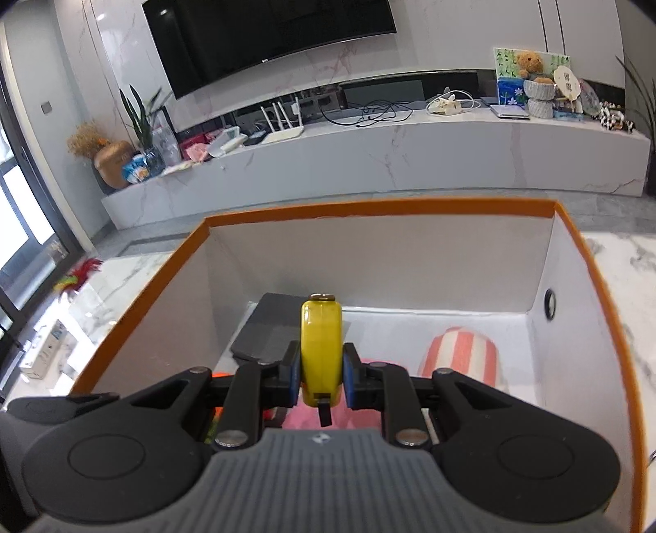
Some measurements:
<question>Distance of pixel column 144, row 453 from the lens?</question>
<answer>3.7 cm</answer>
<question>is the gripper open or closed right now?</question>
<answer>it's closed around a yellow object.</answer>
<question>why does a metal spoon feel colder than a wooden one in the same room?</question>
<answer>metal conducts heat away from your hand faster than wood does.</answer>
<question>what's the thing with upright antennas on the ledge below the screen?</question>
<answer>a white wi-fi router</answer>
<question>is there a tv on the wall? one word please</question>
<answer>yes</answer>
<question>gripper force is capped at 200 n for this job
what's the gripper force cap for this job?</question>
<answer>200 n</answer>
